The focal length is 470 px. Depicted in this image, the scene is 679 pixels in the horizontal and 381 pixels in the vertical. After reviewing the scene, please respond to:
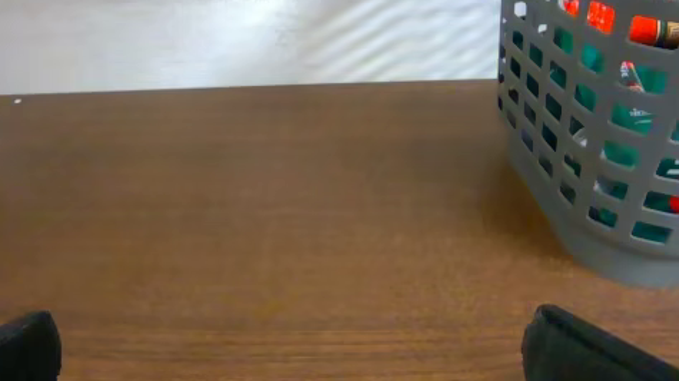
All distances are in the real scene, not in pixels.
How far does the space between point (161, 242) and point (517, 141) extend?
0.307m

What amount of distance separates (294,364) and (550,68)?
0.817ft

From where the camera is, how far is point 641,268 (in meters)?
0.309

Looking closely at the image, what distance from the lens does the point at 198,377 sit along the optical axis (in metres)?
0.264

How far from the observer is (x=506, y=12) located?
379 mm

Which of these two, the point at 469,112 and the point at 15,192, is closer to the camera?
the point at 15,192

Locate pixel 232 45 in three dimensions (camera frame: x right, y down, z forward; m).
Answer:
(-0.138, -0.187, 0.581)

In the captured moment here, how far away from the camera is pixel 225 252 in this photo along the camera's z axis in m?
0.348

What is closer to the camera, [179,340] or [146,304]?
[179,340]

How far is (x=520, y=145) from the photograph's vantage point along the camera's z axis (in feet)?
1.315

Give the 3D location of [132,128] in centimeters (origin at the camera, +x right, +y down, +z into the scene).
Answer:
(-24.3, -7.3, 52.3)

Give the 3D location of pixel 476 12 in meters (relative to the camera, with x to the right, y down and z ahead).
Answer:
(0.160, -0.211, 0.553)

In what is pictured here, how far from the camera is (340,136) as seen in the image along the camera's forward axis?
0.491 metres

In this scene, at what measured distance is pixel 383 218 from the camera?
1.242 ft

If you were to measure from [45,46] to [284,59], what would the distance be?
32.5 centimetres

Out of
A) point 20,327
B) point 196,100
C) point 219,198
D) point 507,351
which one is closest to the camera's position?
point 20,327

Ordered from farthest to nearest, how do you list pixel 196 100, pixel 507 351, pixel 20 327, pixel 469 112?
pixel 196 100
pixel 469 112
pixel 507 351
pixel 20 327

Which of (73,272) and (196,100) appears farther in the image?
(196,100)

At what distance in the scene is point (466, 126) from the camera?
499mm

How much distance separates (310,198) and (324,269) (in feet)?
0.285

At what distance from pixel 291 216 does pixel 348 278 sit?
8.3cm

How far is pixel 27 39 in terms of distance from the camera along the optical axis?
0.579m

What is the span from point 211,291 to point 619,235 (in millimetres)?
262
